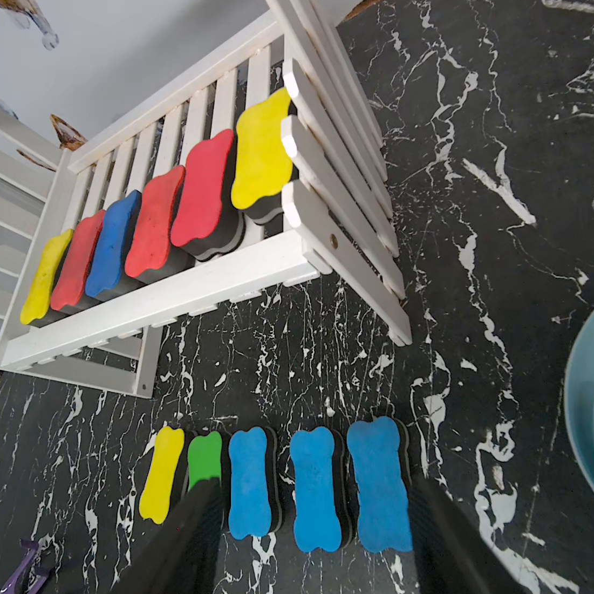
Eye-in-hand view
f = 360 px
From the lens, the blue eraser at (373,439) is about 242 mm away.
Looking through the camera, the yellow eraser at (265,165) is about 188 mm away.
The blue eraser at (373,439) measures 30 mm across.
